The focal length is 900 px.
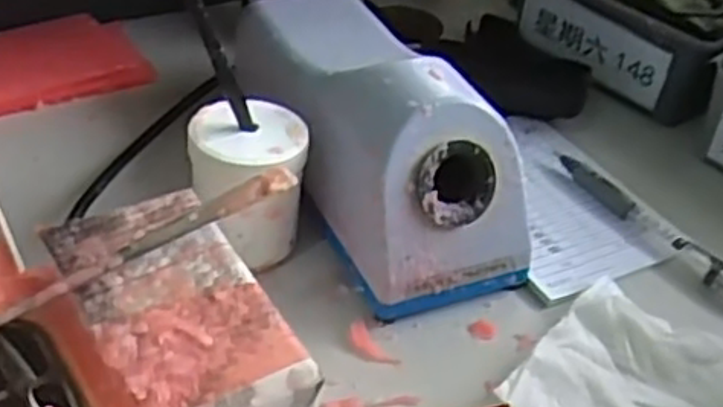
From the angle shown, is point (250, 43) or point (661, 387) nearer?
point (661, 387)

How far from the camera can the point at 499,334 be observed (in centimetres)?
43.6

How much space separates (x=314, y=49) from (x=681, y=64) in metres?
0.243

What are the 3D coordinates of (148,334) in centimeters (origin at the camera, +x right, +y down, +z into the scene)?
(-7.7, 4.8, 32.4)

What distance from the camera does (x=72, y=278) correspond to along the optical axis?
13.20 inches

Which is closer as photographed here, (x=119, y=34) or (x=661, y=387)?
(x=661, y=387)

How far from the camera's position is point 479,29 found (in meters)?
0.683

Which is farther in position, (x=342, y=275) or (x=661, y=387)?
(x=342, y=275)

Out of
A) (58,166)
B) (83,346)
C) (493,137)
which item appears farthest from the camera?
(58,166)

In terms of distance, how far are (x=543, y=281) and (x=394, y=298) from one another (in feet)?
0.294

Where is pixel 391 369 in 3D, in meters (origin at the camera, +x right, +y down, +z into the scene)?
(0.014, 0.076, 0.410)

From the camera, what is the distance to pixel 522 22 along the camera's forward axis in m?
0.665

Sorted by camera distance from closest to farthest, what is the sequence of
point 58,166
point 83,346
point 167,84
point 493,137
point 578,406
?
point 83,346
point 578,406
point 493,137
point 58,166
point 167,84

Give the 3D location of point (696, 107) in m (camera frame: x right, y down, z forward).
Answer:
(0.215, -0.062, 0.586)

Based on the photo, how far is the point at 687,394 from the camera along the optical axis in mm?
411

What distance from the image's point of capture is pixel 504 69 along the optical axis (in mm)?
620

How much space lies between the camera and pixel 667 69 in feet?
1.938

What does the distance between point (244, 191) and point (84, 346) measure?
0.087 m

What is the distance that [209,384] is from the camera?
0.313 meters

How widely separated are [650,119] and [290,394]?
0.391 meters

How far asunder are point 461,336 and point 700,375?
0.366 feet

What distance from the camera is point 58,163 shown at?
0.512 metres

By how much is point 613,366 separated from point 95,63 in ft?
1.241
